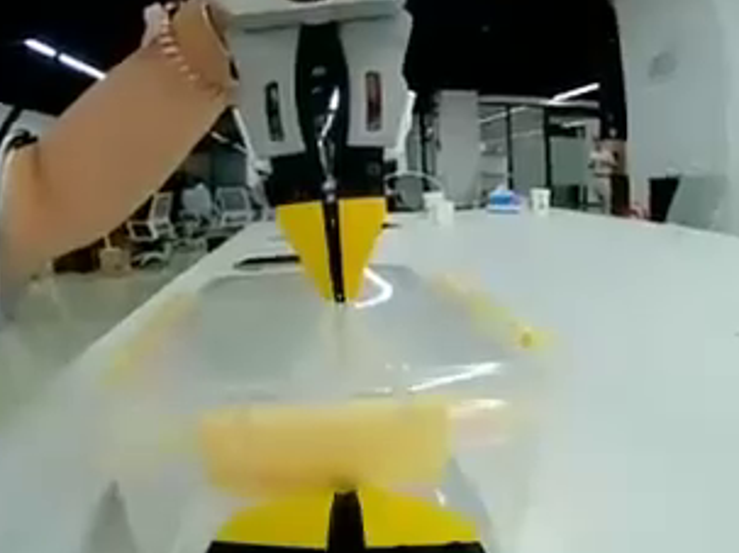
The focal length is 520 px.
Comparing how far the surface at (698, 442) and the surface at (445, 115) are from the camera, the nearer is the surface at (698, 442).
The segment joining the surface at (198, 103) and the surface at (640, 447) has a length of 13 in.
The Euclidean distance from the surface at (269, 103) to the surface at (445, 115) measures 224 in.
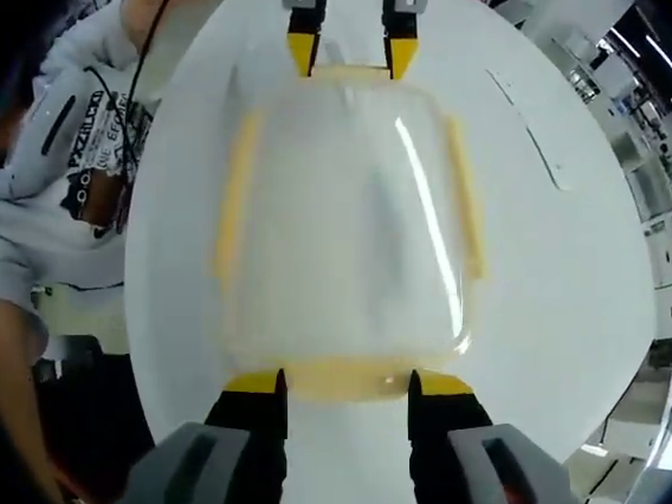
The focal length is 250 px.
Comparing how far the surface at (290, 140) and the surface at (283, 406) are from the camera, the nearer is the surface at (283, 406).
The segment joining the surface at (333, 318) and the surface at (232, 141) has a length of 8 in.
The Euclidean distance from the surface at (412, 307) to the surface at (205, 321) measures 7 in.
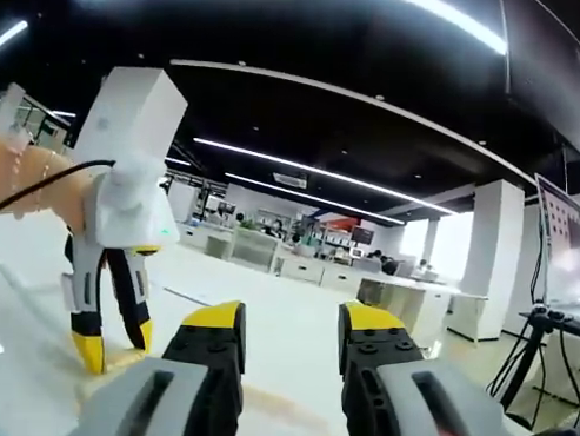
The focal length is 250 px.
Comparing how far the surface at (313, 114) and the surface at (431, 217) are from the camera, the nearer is the surface at (313, 114).
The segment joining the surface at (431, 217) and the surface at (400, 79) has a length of 145 in.
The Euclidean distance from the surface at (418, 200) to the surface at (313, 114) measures 114 in.
